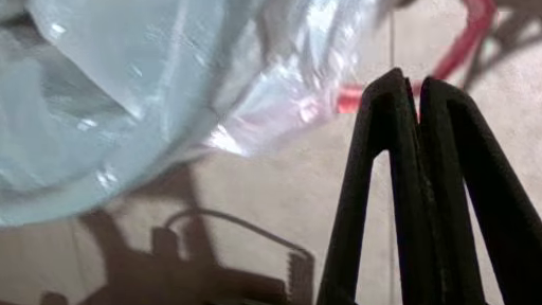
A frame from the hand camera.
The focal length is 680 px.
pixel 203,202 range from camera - 59.2 centimetres
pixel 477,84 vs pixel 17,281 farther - Pixel 17,281
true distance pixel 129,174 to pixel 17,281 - 56.6 centimetres
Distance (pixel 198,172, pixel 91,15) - 36.8 centimetres
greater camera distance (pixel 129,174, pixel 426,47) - Pixel 426,47
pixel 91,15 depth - 21.9 centimetres
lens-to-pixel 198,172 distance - 58.3 centimetres
